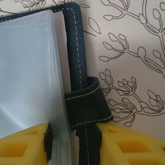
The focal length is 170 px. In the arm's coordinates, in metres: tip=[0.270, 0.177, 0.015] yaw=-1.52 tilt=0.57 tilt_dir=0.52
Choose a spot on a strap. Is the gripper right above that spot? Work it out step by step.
Strap: pixel (88, 103)
Spot straight below the gripper: (73, 130)
Error right in the picture ≈ 0.011 m
Error up in the picture ≈ 0.015 m
Picture right, in the arm's axes = (cos(yaw), sin(yaw)) = (cos(-1.52), sin(-1.52)) = (0.051, -0.999)
Picture up, in the arm's axes = (-sin(yaw), cos(yaw)) = (0.999, 0.051)
Move = error right × picture right + error up × picture up = 0.011 × (0.051, -0.999) + 0.015 × (0.999, 0.051) = (0.016, -0.010) m
New position = tip + move = (0.270, 0.177) + (0.016, -0.010) = (0.286, 0.167) m
Length of the move = √(0.016² + (-0.010)²) = 0.019 m
Lined up (within 0.02 m)? 0.019 < 0.02, so yes
